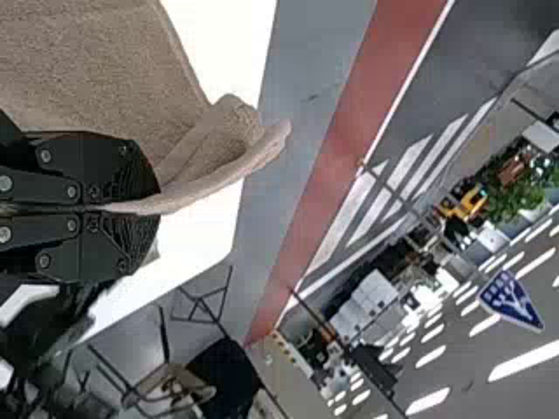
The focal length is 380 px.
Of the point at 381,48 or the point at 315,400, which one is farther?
the point at 315,400

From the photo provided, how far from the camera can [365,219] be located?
581.3 cm

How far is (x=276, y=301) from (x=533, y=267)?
6577 millimetres

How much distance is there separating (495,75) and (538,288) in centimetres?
422.1

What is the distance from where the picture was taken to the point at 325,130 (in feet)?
9.002

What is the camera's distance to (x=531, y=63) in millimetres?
5797

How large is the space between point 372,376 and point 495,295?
8.562ft

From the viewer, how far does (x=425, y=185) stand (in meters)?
7.014

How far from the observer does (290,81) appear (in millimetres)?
2047

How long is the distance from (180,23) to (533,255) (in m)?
11.479

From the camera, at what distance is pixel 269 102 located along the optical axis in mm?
2052

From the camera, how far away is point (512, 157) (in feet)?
35.858

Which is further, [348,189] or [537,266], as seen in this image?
[537,266]

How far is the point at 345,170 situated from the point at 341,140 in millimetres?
587

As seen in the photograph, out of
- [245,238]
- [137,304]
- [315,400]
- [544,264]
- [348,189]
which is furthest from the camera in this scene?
[544,264]

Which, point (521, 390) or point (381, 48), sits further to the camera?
point (521, 390)

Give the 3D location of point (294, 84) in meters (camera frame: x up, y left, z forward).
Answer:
(0.692, -0.083, 2.089)

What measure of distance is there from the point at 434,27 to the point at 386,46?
54.9cm

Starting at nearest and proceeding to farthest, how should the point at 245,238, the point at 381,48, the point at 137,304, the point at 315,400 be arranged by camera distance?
the point at 137,304
the point at 381,48
the point at 245,238
the point at 315,400

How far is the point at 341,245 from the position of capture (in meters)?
6.060

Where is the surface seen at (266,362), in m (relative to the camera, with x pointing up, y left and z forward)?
(-2.656, 0.225, 6.574)

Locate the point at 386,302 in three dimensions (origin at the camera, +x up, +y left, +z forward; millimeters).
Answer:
(-2191, -2520, 8819)

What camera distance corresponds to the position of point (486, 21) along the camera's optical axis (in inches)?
131.18
